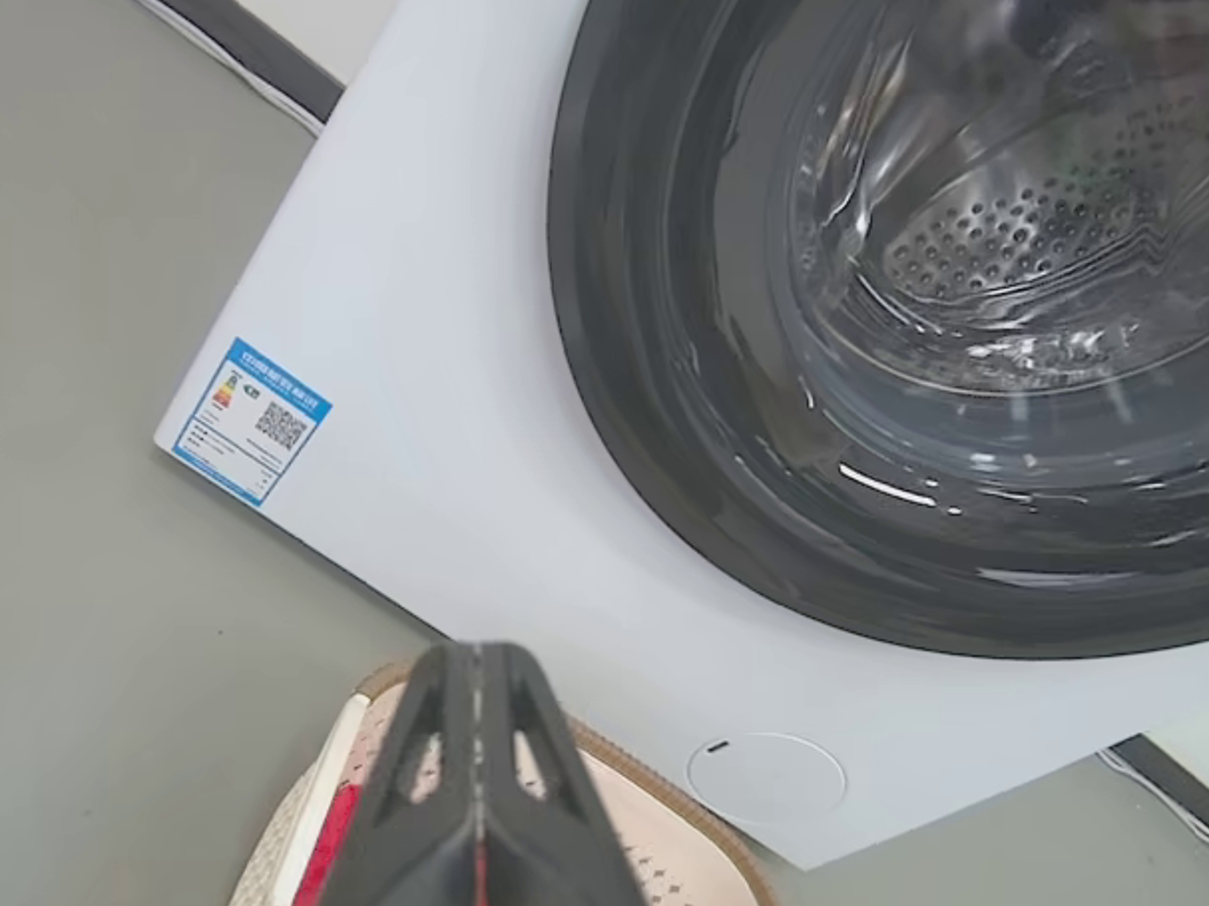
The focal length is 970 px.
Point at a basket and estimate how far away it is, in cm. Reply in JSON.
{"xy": [702, 883], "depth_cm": 57.8}
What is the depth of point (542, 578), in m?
0.655
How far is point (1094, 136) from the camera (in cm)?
44.8
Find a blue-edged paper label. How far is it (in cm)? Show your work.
Location: (259, 411)
Edge pixels: (203, 393), (295, 455)
Span in the image = sqrt((295 - 203)^2 + (455 - 393)^2) = 111 px
Real span ≈ 7.2 cm
Distance = focal length * real span / span in the image = 970 * 7.2 / 111 = 62.9 cm
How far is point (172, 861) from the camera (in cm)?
54.0
